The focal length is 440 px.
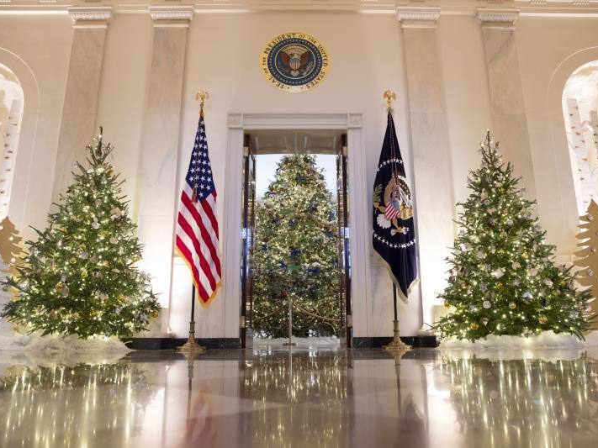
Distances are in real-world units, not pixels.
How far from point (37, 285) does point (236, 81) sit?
474 centimetres

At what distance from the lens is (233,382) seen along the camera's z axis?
2.09 m

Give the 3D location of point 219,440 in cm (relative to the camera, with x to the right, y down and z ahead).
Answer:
(-16, 44, 90)

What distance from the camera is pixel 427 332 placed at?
6936 mm

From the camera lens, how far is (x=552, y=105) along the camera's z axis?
824 cm

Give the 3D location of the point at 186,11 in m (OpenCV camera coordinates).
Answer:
(-2.13, -4.02, 8.38)

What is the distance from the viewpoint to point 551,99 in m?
8.27

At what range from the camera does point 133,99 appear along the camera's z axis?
321 inches

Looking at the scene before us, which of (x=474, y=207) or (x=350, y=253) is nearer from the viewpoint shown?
(x=474, y=207)

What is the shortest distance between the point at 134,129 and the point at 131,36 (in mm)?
1935

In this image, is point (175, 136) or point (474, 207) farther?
point (175, 136)

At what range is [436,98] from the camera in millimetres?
8092

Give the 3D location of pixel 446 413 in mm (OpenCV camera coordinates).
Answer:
(389, 500, 1161)

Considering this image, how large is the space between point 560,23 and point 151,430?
10.5m

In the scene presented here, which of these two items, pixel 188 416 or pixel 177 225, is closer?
pixel 188 416

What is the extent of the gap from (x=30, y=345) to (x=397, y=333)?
4.81 meters

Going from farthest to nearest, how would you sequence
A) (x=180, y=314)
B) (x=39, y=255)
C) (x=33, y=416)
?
(x=180, y=314) > (x=39, y=255) > (x=33, y=416)

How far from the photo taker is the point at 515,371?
2.32 m

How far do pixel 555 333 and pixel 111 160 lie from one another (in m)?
7.28

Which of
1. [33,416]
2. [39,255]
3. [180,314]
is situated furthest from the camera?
[180,314]

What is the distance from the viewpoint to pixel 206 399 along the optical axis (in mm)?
1528

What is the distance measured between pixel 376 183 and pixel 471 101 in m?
2.70

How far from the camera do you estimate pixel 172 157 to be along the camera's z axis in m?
7.78
